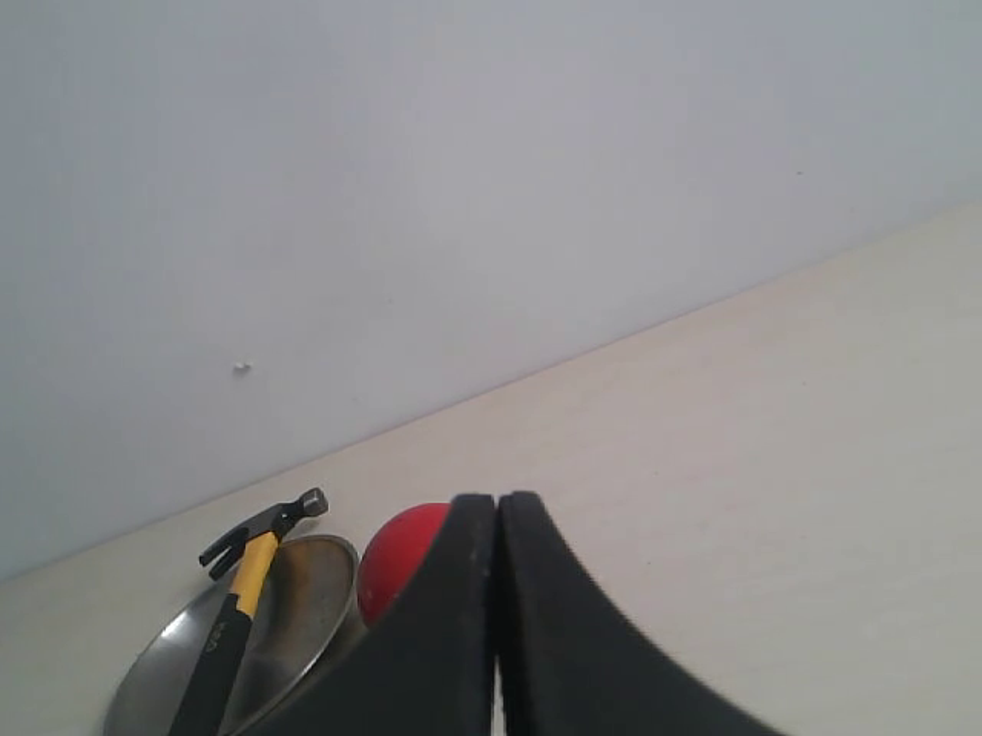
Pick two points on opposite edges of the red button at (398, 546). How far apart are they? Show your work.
Physical span: about 7.2 cm
Endpoints: (359, 606), (428, 503)
Span in the image = sqrt((428 - 359)^2 + (606 - 503)^2) = 124 px
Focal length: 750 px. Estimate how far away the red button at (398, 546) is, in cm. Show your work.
Distance = focal length * physical span / span in the image = 750 * 7.2 / 124 = 43.5 cm
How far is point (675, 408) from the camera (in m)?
0.557
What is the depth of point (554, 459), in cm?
57.8
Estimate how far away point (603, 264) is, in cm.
66.7
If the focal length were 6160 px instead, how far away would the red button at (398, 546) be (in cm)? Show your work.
Distance = focal length * physical span / span in the image = 6160 * 7.2 / 124 = 357.7 cm
